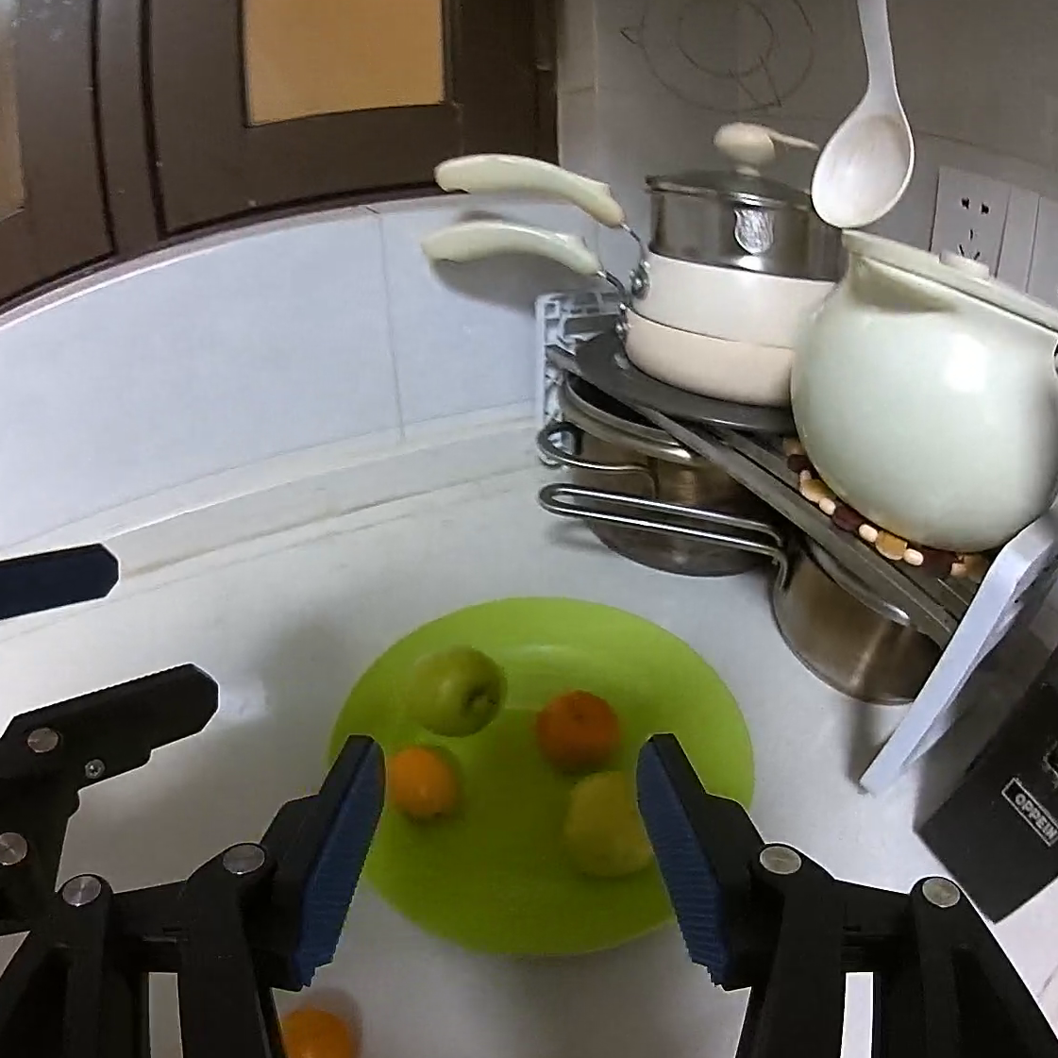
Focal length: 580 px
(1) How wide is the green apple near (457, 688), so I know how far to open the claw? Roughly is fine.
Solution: 51 millimetres
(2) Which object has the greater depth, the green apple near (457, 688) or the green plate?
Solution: the green apple
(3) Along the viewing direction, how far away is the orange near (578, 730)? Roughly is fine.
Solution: 279 millimetres
